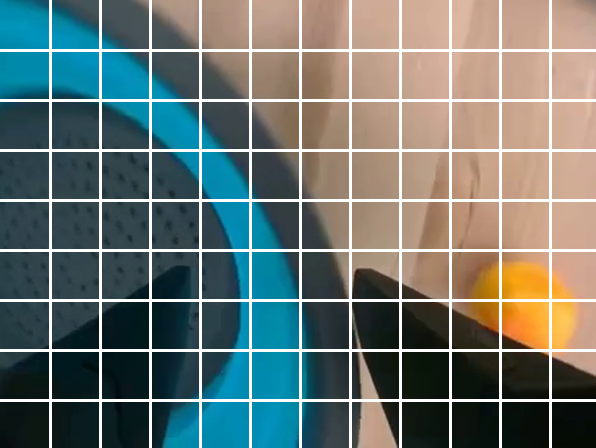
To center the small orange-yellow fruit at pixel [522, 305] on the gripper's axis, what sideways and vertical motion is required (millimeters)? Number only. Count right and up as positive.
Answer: (+79, -21)
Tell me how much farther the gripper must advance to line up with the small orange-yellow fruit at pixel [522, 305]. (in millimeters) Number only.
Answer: 23
